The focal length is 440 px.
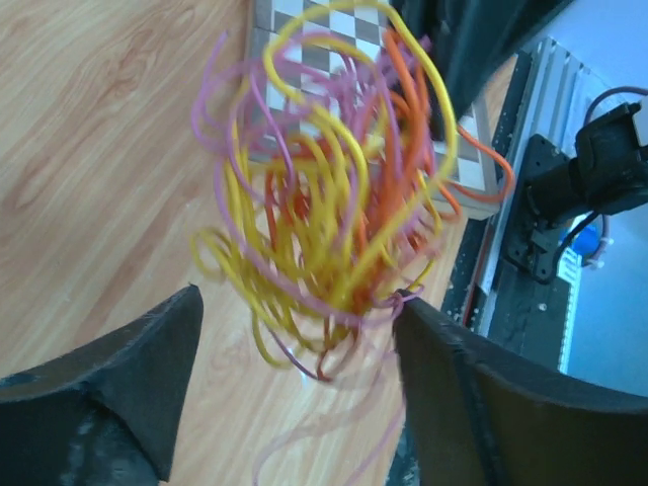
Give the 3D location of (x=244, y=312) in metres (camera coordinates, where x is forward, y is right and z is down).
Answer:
(0.356, -0.066, 0.057)

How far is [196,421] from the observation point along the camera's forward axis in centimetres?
31.5

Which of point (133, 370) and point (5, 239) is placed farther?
point (5, 239)

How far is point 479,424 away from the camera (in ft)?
0.260

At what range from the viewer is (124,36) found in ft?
1.264

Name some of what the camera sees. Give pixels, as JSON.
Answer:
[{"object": "cables", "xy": [330, 193]}]

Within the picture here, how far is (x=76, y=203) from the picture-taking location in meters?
0.325

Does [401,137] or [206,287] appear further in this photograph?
[206,287]

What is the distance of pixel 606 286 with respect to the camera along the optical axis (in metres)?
0.560

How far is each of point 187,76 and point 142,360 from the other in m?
0.370

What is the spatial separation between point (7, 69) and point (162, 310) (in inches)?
13.30

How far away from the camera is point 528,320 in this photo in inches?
18.91

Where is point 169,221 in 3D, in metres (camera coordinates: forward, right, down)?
(0.352, -0.127, -0.018)

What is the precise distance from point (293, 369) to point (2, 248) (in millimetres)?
234

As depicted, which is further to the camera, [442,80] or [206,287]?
[206,287]

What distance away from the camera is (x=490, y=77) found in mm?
121

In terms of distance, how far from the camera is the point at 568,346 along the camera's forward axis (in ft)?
1.625

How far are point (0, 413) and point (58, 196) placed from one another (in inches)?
12.77
